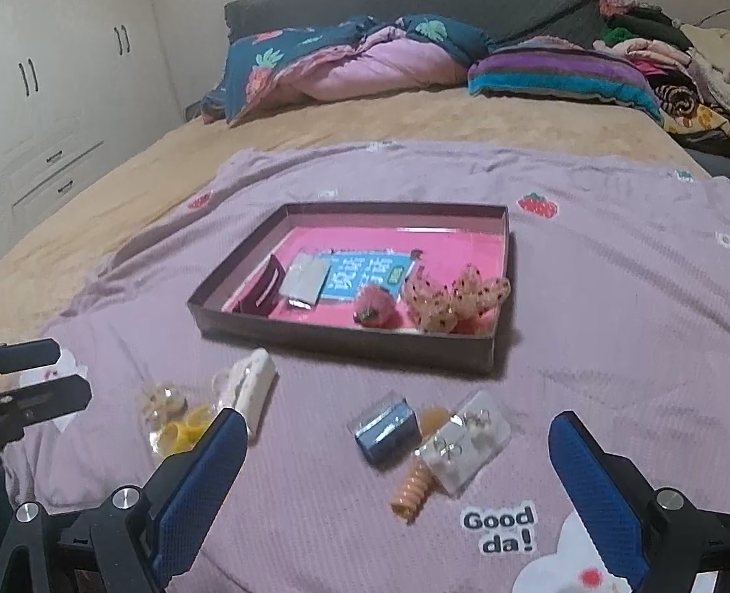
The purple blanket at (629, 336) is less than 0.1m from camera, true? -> No
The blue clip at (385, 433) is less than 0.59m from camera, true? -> Yes
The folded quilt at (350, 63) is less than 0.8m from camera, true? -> No
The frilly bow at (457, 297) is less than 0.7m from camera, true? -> Yes
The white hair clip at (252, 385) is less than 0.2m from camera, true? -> No
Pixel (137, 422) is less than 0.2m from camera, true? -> No
